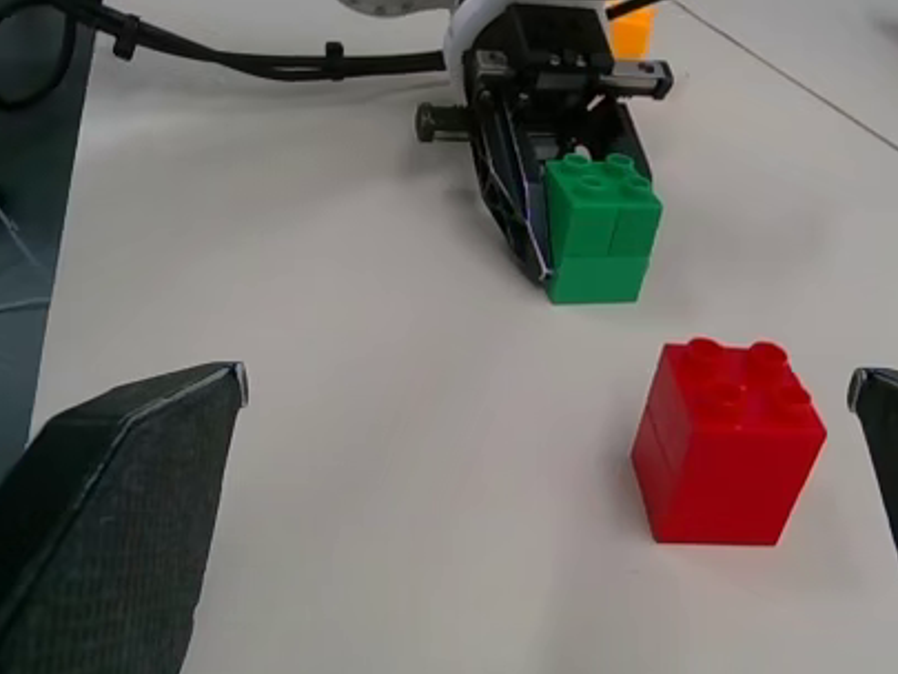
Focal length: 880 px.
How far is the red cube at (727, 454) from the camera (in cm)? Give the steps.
True size: about 4.6 cm
Opposite edges: (721, 544), (735, 347)
Size in pixels = sqrt((735 - 721)^2 + (544 - 347)^2) = 197 px
Distance from the camera = focal length * true size / size in pixels = 880 * 4.6 / 197 = 20.5 cm
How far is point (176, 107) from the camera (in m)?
0.358
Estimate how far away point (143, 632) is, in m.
0.072
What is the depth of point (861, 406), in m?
0.102
